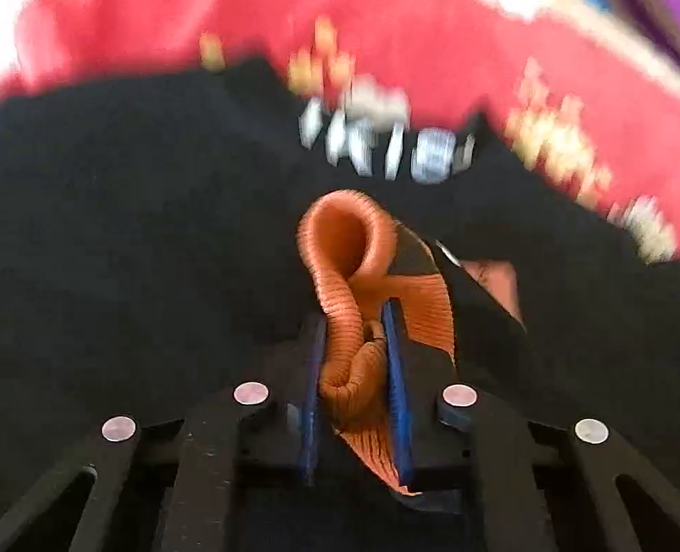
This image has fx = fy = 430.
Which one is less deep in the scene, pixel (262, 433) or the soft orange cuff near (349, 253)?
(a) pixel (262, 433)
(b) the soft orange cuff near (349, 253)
a
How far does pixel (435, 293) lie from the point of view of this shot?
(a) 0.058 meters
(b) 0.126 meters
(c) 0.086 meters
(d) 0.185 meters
b
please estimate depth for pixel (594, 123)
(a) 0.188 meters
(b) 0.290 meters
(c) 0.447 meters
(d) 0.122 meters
b
